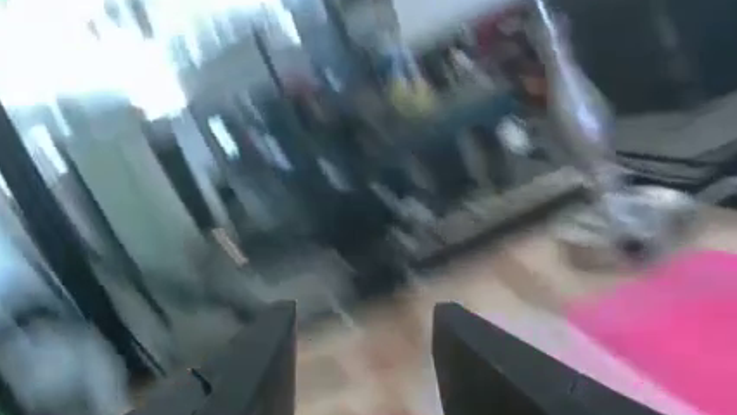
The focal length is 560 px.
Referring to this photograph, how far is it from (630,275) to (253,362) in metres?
0.54

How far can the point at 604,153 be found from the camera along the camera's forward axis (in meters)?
0.59

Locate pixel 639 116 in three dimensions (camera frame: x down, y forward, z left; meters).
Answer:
(-0.614, 4.034, -1.827)

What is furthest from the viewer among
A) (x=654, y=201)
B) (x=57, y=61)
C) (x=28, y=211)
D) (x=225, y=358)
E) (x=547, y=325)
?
(x=57, y=61)

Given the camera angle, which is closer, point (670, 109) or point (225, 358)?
point (225, 358)

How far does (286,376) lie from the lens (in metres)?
0.08

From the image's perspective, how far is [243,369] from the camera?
7.4 cm

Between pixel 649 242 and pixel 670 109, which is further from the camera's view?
pixel 670 109

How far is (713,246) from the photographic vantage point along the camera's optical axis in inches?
21.29

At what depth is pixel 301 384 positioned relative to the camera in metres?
0.62

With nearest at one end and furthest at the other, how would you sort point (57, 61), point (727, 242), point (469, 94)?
point (727, 242) → point (57, 61) → point (469, 94)

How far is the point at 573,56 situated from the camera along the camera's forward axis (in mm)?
584

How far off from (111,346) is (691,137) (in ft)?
11.72

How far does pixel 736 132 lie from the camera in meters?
3.25

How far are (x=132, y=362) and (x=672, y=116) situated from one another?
13.008ft

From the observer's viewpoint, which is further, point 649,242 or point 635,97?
point 635,97

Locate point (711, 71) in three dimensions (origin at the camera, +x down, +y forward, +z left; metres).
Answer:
(-0.857, 3.804, -2.161)

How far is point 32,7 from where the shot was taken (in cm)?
262.7

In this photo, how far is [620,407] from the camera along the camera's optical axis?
68 mm

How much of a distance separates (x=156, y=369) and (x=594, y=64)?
155.33 inches

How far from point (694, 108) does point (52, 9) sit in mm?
3858

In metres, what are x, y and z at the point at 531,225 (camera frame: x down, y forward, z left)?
(0.025, 0.779, -0.217)

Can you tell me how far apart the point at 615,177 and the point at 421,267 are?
28.1 cm
